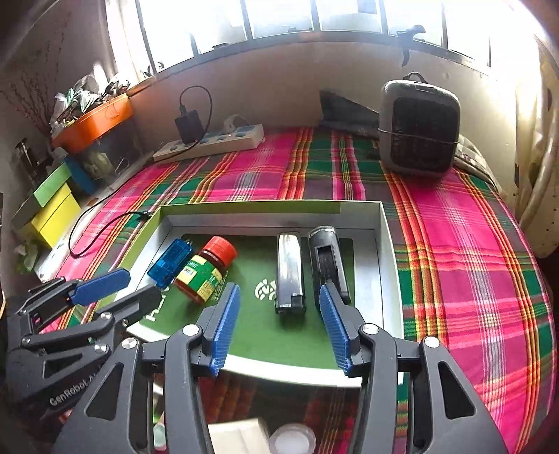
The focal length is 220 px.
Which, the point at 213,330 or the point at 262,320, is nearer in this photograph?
the point at 213,330

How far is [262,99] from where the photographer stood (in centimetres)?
40.1

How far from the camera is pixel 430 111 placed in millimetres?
182

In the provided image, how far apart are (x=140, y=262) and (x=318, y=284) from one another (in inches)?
7.34

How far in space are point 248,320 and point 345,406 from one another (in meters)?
0.098

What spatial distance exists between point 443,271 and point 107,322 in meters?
0.258

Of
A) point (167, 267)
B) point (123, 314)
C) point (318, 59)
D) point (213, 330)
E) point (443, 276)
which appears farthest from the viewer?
point (318, 59)

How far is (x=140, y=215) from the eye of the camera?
0.945ft

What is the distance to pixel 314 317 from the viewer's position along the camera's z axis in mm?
152

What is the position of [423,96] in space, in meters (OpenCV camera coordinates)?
(0.177, -0.167, 0.175)

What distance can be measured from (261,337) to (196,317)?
0.060m

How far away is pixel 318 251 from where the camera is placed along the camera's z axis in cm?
16.6

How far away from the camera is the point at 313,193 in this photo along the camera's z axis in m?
0.257

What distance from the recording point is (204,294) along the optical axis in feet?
0.523

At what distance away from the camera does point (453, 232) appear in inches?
7.12

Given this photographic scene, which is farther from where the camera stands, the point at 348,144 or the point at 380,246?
the point at 348,144

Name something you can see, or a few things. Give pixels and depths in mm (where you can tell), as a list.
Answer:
- red-capped bottle (206, 267): 164 mm
- white lid (292, 440)
- blue USB stick (169, 258): 194 mm
- shallow green-rimmed box (252, 206): 206 mm
- silver bar (289, 272): 170 mm
- orange bin (94, 119)

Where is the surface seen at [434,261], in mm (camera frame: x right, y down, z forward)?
(148, 26, 163)
